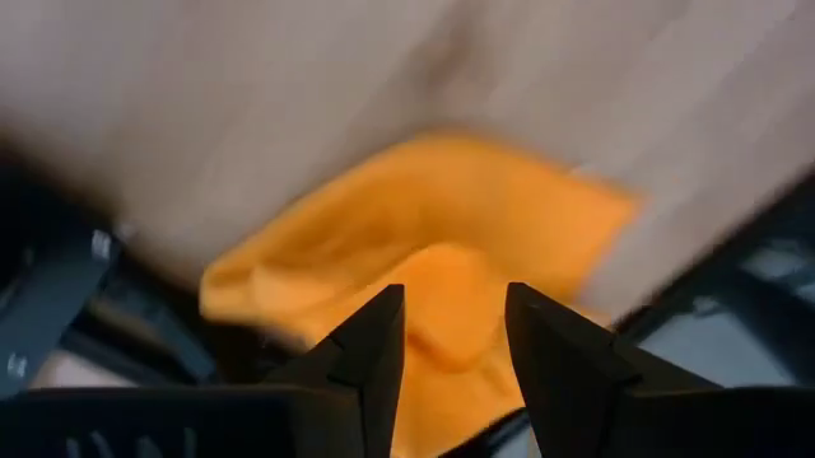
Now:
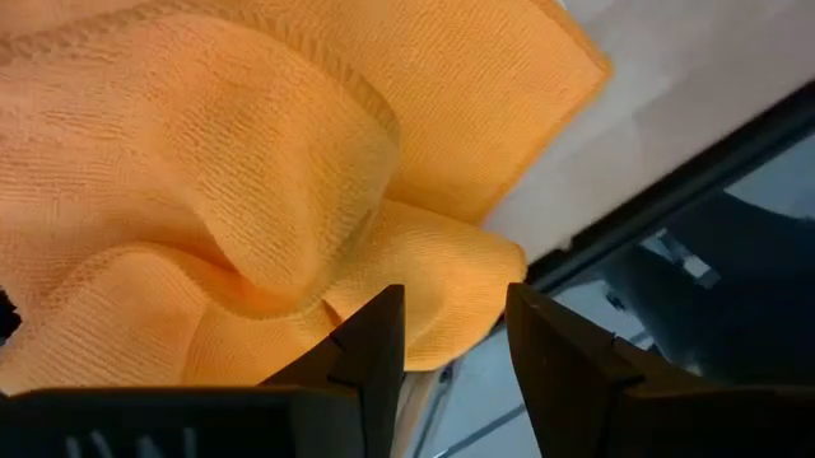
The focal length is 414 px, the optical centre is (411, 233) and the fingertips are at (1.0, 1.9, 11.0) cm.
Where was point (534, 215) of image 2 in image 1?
[609, 289]
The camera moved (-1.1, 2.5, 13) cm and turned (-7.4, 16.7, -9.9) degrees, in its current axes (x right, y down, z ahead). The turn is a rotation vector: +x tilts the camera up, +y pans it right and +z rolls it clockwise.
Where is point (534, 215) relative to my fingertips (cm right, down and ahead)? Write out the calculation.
In image 1: (609, 289)
Lens distortion: small
Without the rotation = (609, 289) rotated by (7.4, -16.7, 9.9) degrees = (468, 253)
Shift in x = 468 - 534 = -66 px
Pixels from centre = 468 - 411 = 57 px
Depth = (focal length * move right - pixels from centre * move ahead) / shift = (414 * (-1.1) - 57 * 13) / (-66) = (-455.4 - 741) / (-66) = -1196.4 / (-66) = 18.1 cm
Right of the camera = (x - centre x) * depth / focal length = (534 - 411) * 18.1 / 414 = 5.4 cm
Down from the camera = (y - centre y) * depth / focal length = (215 - 233) * 18.1 / 414 = -0.8 cm
From the fingertips = (right, down, depth) - fingertips = (5.4, -0.8, 18.1) - (1.0, 1.9, 11.0) = (4.4, -2.7, 7.1) cm
If I closed now, would that point be between the fingertips? no
